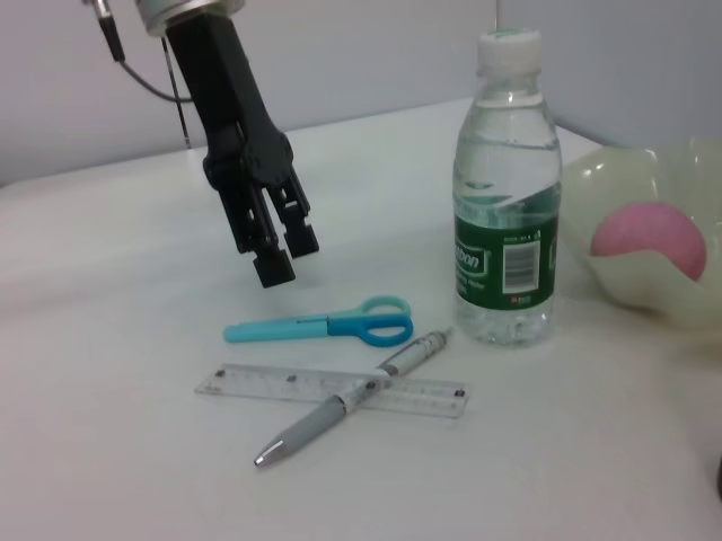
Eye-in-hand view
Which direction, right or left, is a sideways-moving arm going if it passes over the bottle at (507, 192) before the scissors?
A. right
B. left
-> B
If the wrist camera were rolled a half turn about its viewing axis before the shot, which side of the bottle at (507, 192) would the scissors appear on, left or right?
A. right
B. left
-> A
